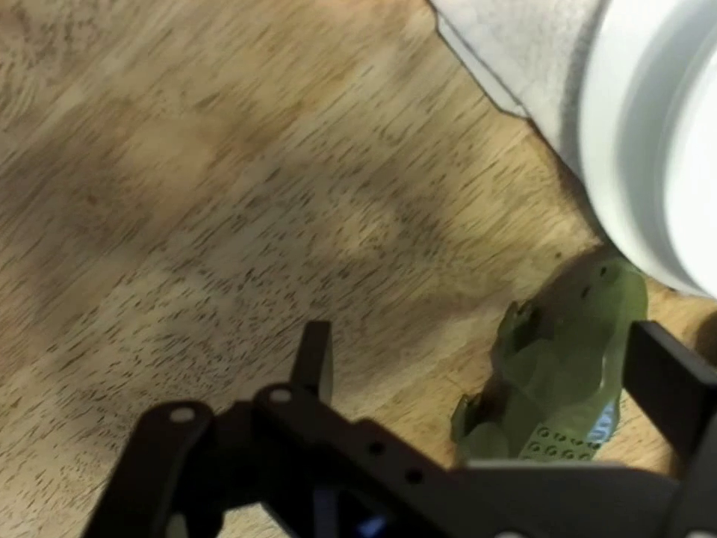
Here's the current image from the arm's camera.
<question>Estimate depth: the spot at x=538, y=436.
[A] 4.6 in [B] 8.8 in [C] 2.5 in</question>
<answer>B</answer>
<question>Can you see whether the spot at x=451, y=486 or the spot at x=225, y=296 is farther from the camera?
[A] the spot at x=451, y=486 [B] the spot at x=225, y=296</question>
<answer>B</answer>
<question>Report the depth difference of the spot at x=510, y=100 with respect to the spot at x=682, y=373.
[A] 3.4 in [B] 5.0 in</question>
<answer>A</answer>
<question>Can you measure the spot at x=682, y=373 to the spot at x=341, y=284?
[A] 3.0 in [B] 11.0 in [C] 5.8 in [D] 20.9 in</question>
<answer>C</answer>
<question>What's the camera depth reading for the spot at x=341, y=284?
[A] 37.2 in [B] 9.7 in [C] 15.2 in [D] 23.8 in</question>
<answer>B</answer>
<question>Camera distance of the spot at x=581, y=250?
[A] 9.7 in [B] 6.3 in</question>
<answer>A</answer>
